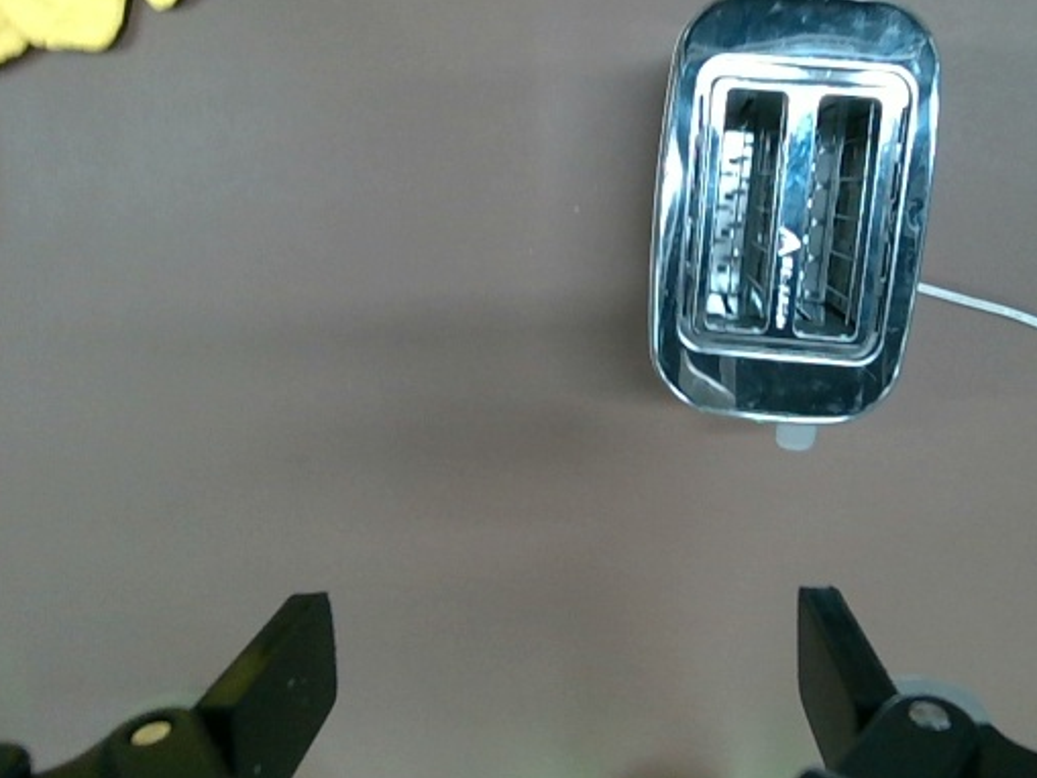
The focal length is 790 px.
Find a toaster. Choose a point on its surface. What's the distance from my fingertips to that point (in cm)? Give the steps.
Where the fingertips would meet: at (566, 603), depth ≈ 16.4 cm
Toaster: at (797, 263), depth ≈ 45.7 cm
Forward = object depth - fingertip depth = 45.7 - 16.4 = 29.3 cm
Right of the fingertips ≈ 11.5 cm
Down from the fingertips ≈ -9.0 cm
Distance = sqrt(forward^2 + right^2 + down^2) = sqrt(29.3^2 + 11.5^2 + (-9.0)^2) = 32.7 cm
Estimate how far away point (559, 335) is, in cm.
66.1
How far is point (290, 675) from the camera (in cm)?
13.0
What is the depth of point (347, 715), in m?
0.73
